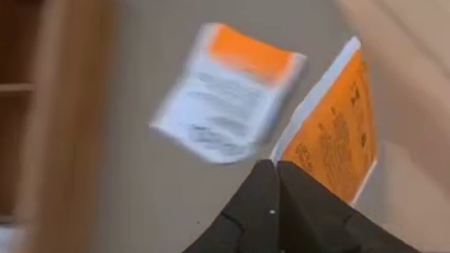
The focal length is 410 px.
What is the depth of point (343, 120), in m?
0.141
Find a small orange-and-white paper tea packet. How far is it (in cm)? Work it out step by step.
Location: (216, 115)
Endpoints: (196, 153), (256, 40)
Size in pixels = sqrt((256 - 196)^2 + (153 - 40)^2) = 128 px
Actual size ≈ 7.8 cm
Distance = focal length * actual size / size in pixels = 410 * 7.8 / 128 = 25.0 cm
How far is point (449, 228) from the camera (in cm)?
20.8
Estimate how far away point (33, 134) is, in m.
0.235
